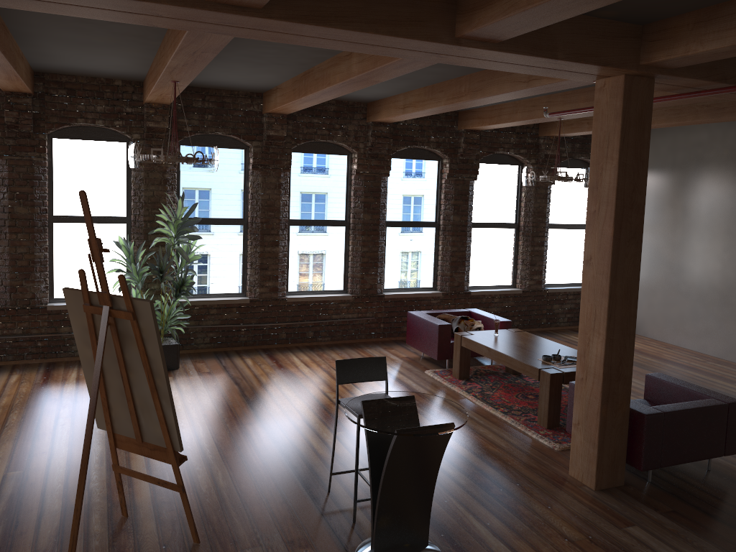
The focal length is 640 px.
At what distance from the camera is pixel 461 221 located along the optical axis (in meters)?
9.65

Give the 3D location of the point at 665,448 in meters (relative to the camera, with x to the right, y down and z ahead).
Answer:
(2.28, 1.55, 4.88)

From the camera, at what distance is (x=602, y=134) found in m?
4.71

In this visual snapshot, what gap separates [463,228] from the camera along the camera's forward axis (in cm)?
968

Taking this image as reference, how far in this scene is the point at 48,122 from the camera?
24.1 ft

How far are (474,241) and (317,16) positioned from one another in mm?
6880

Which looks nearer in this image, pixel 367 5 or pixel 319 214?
pixel 367 5

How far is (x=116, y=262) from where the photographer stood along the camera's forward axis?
729 centimetres

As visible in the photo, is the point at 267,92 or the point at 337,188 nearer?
the point at 267,92

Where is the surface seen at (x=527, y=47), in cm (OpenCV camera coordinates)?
(101, -126, 403)

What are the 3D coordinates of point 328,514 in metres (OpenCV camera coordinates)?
(-0.27, 1.81, 4.31)

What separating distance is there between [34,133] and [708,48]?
6.82 metres

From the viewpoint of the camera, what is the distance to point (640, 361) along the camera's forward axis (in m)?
8.70

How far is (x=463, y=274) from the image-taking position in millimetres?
9763

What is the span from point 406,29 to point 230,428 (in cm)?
386

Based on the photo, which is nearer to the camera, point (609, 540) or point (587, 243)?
point (609, 540)

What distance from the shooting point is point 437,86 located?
7004 millimetres

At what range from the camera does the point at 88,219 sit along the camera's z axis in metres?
3.39

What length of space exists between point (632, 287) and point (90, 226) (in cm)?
372

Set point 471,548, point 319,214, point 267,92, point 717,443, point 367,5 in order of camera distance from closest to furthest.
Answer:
point 367,5
point 471,548
point 717,443
point 267,92
point 319,214

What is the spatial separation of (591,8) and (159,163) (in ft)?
12.5

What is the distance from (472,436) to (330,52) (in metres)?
3.67

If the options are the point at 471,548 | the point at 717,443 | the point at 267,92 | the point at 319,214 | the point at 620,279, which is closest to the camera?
the point at 471,548
